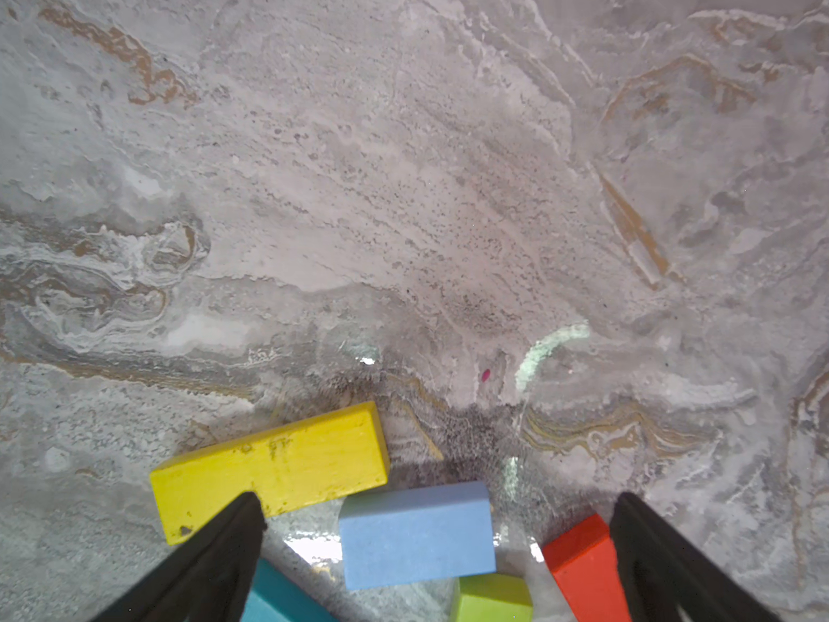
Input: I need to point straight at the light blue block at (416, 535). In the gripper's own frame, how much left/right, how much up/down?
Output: 0.7cm to the left, 5.1cm down
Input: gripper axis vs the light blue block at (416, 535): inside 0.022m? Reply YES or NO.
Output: NO
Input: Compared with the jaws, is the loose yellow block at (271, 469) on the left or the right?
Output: Left
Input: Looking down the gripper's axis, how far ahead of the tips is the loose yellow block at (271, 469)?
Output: About 3.7cm
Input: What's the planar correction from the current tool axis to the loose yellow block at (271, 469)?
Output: 6.4cm to the left, 2.8cm down
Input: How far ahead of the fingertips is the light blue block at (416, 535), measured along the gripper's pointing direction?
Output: About 2.8cm
